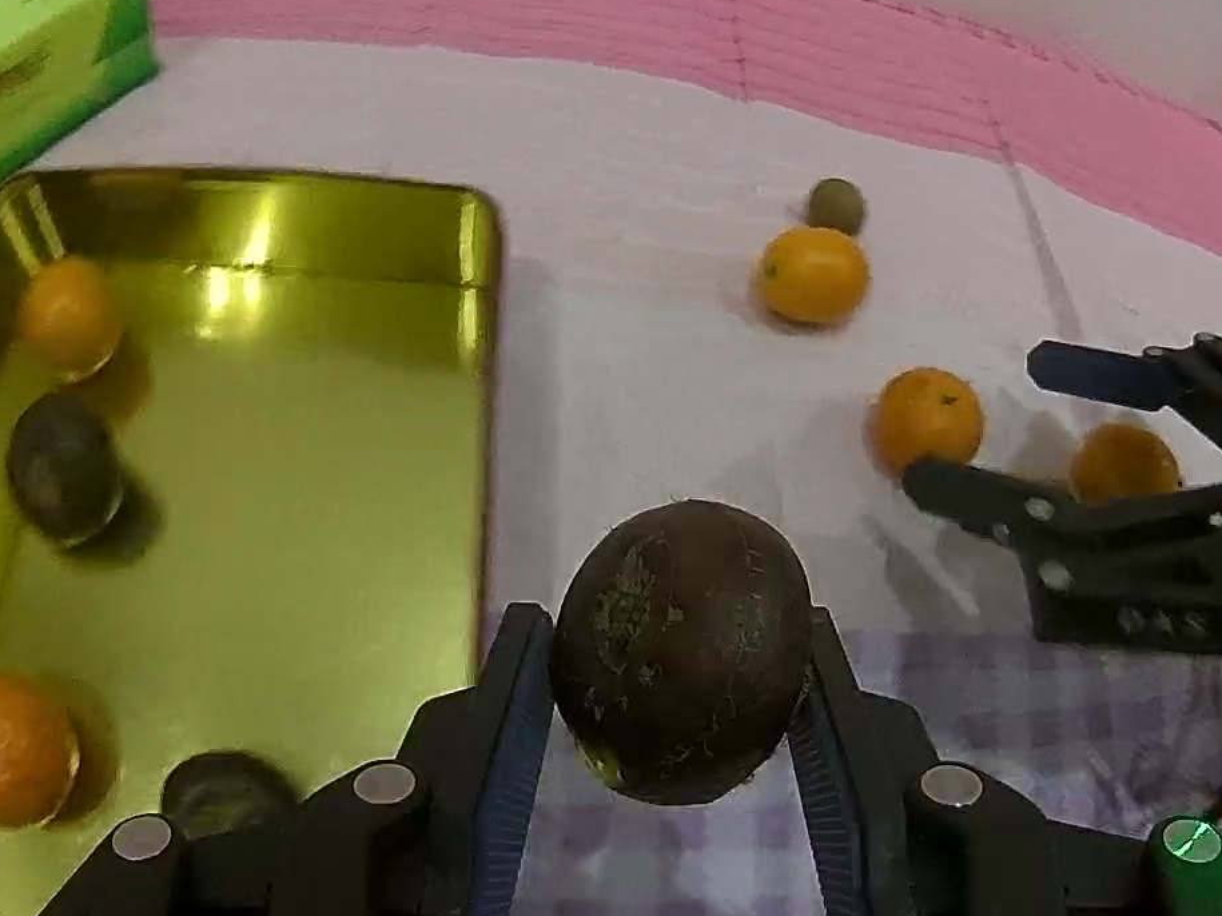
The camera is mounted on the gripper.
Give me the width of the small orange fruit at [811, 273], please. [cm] 4.0 cm
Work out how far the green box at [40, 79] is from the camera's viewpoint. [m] 0.237 m
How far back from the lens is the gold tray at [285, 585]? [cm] 20.7 cm
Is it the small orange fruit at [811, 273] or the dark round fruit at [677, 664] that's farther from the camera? the small orange fruit
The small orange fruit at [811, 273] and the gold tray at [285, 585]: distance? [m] 0.196 m
